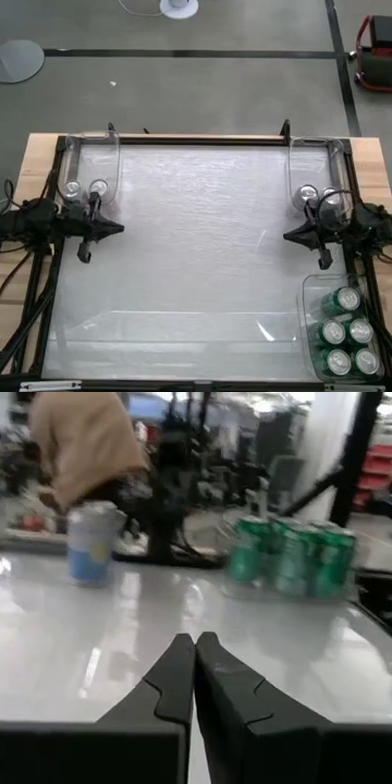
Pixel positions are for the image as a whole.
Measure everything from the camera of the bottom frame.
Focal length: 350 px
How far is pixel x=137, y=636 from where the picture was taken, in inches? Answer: 18.6 inches
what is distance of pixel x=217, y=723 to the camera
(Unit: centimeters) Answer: 7.7 centimeters
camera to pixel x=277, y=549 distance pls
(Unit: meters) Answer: 0.672 meters
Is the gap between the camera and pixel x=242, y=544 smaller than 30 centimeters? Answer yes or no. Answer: no
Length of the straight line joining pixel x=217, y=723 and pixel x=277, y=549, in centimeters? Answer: 62.1 centimeters
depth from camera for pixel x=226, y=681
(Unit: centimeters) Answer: 7.5 centimeters
